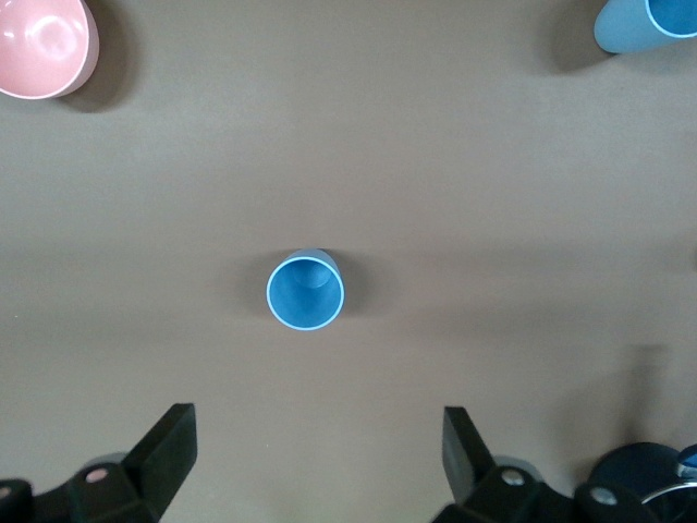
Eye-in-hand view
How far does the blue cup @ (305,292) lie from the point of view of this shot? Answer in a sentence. Measured from the camera, the blue cup @ (305,292) is 51.4 cm away.
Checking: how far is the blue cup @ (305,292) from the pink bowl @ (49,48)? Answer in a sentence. The blue cup @ (305,292) and the pink bowl @ (49,48) are 39.7 cm apart.
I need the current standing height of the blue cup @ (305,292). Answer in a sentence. In this pose, the height of the blue cup @ (305,292) is 9.8 cm.
